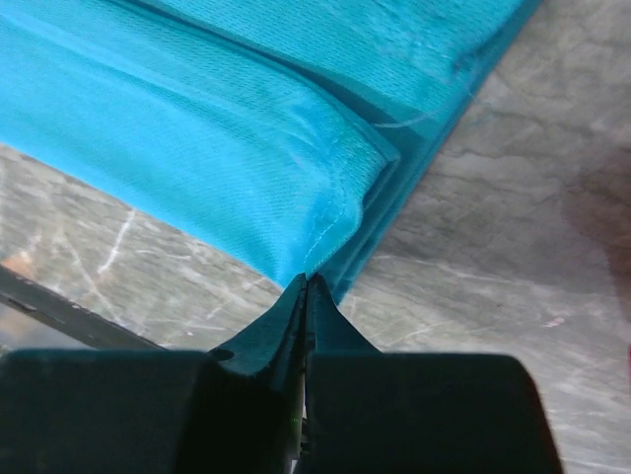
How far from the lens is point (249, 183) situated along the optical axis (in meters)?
0.153

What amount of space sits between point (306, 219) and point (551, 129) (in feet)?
0.283

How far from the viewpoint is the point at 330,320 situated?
0.098 metres

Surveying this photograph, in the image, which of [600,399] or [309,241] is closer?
[309,241]

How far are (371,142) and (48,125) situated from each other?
0.148 m

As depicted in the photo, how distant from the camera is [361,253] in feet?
0.507

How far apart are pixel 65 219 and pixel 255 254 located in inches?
6.00

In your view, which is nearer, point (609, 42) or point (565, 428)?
point (609, 42)

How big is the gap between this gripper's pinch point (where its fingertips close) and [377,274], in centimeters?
3.6

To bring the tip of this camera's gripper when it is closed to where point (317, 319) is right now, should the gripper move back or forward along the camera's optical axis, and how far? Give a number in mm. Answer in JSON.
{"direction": "back", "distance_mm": 52}

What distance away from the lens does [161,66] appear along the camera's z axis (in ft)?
0.424

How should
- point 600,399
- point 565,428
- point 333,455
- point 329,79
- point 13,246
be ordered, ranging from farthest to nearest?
point 13,246, point 565,428, point 600,399, point 329,79, point 333,455

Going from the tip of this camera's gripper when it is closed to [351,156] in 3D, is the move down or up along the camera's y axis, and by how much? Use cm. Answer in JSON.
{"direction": "up", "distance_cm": 4.3}

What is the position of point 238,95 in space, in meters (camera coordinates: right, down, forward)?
(-0.028, -0.045, 0.126)

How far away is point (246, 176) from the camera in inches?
5.94

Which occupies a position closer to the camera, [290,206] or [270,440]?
[270,440]

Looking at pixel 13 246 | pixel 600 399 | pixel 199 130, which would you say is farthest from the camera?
pixel 13 246

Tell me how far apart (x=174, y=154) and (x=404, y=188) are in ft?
0.308

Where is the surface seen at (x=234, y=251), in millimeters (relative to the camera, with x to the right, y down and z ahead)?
(-42, 8, 182)

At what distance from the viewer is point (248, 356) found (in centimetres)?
7.3

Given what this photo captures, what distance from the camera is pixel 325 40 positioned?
0.105m

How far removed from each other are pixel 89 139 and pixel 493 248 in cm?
17.2

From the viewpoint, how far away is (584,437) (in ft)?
0.688

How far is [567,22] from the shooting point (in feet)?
0.272

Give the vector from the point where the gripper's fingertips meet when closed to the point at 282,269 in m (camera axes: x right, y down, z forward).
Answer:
(-0.013, -0.003, 0.023)

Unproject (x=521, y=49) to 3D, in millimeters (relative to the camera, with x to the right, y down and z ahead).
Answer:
(46, -43, 90)

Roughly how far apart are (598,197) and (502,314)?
0.067 m
